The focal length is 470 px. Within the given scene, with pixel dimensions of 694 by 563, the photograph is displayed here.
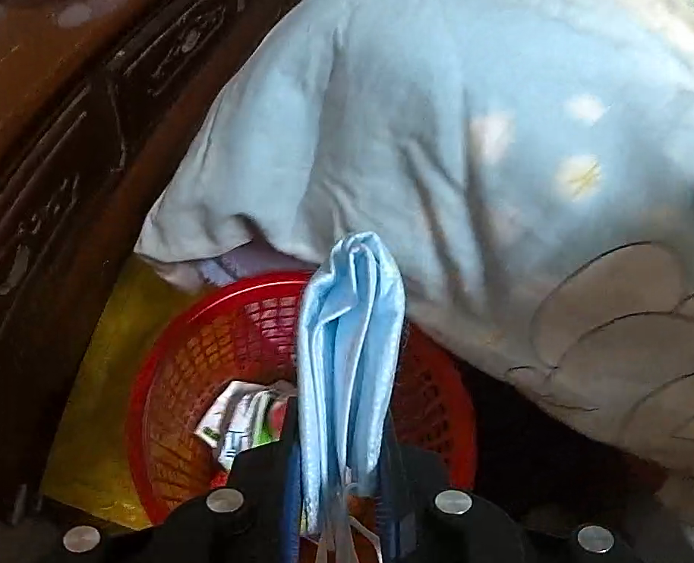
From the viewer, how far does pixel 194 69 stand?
543mm

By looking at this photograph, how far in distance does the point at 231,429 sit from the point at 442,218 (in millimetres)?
228

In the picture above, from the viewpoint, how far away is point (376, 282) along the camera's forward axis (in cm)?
10.3

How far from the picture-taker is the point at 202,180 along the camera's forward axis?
22.3 centimetres

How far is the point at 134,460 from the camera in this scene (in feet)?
0.751

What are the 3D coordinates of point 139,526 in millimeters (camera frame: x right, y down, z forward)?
(-192, 226, 359)

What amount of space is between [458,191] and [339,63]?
7.7cm

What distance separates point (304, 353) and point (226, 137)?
0.491ft

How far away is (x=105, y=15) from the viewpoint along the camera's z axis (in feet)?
1.024

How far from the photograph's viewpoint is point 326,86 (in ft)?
0.651

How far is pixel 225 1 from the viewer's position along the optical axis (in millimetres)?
547

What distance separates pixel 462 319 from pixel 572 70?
0.133 meters

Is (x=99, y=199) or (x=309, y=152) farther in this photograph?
(x=99, y=199)

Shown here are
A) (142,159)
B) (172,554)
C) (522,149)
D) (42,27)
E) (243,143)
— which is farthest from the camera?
(142,159)

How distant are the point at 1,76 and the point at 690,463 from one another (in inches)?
19.59

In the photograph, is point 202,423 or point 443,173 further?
point 202,423

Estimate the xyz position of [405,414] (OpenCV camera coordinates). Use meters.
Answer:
(0.043, 0.096, 0.328)

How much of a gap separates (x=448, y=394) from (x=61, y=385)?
374 mm

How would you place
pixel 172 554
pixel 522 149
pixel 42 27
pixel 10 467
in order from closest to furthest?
pixel 172 554
pixel 522 149
pixel 42 27
pixel 10 467

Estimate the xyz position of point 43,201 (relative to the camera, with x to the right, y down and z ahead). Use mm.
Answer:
(-246, -67, 319)

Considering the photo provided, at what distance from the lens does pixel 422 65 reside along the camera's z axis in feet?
0.577

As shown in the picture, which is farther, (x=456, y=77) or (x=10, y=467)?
(x=10, y=467)

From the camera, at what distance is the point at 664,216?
0.505 ft
